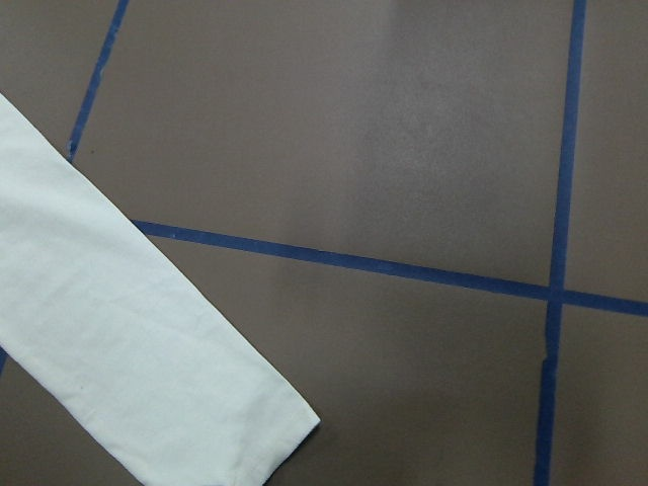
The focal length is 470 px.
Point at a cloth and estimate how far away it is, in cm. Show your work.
Location: (102, 319)
Opposite edges: (40, 381), (164, 256)
Size in pixels = sqrt((164 - 40)^2 + (381 - 256)^2) = 176 px
Physical size: about 13.1 cm
Depth = focal length * physical size / size in pixels = 470 * 13.1 / 176 = 35.0 cm
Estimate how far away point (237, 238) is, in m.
0.363
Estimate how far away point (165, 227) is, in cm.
37.2
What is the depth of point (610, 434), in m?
0.305
